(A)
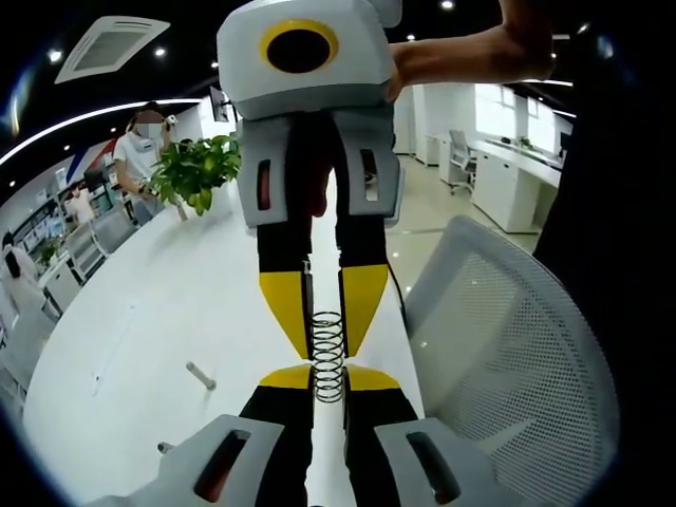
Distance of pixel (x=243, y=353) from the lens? Estimated at 28.7 centimetres.
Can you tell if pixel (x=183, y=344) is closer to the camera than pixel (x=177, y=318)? Yep.
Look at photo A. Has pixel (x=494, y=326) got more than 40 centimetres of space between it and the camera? Nope.
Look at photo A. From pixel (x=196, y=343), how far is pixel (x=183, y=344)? ~3.0 centimetres
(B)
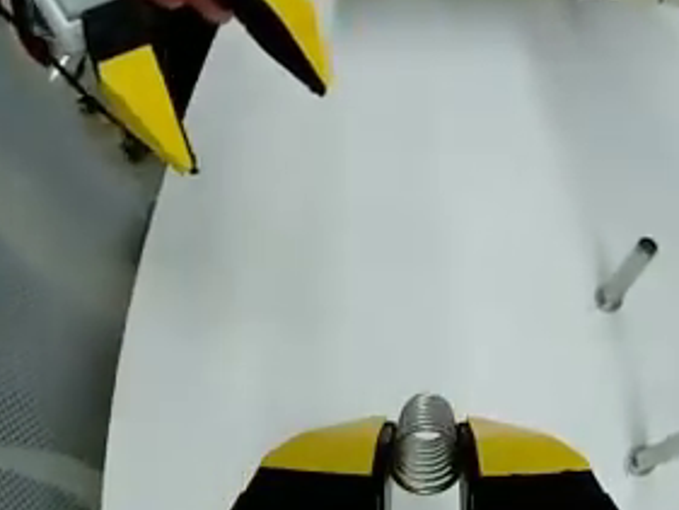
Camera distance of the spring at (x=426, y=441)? It's roughly 11.2 centimetres from the lens.
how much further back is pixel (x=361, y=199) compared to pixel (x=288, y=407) Close to 6.5 centimetres.
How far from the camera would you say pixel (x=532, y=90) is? About 35.9 centimetres from the camera.
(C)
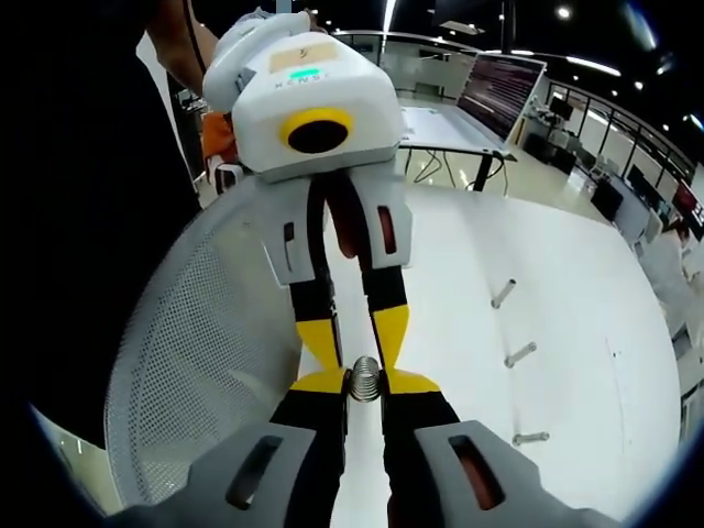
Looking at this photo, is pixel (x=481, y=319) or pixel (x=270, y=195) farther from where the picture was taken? That's pixel (x=481, y=319).
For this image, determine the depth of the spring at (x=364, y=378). That's 11.1 centimetres.
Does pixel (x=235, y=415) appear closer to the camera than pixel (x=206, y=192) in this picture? Yep.
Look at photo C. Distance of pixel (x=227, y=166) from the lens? Around 104.7 centimetres.
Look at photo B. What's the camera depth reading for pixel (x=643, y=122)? Roughly 33.5 centimetres from the viewpoint.
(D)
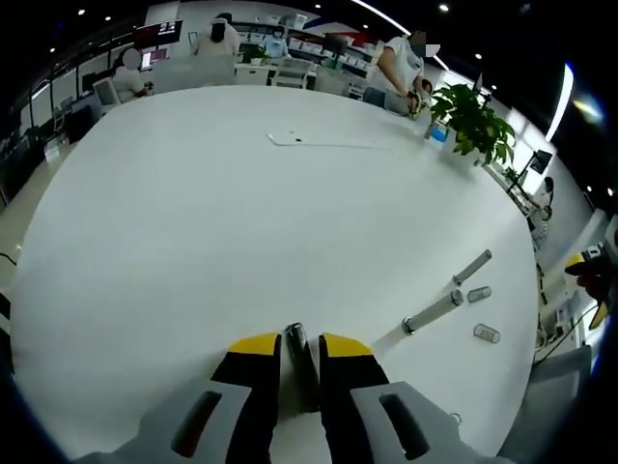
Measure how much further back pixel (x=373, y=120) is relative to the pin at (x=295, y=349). It's 49.0 centimetres deeper.
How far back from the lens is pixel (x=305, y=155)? Depth: 28.5 centimetres.
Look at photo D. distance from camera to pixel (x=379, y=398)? I'd estimate 5.3 centimetres.
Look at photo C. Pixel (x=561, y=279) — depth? Close to 34.9 centimetres.
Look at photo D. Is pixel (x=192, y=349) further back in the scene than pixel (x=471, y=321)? Nope.
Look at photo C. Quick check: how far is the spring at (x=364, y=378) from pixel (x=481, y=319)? About 25.7 centimetres, straight-line.
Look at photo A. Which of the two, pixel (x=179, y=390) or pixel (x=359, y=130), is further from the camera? The more distant is pixel (x=179, y=390).
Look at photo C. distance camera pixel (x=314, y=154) Looks like 9.1 centimetres.
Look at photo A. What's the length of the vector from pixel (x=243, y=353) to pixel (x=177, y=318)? Best guess: 18.3 centimetres.
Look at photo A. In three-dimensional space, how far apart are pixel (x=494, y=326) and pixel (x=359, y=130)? Looks like 24.0 centimetres.
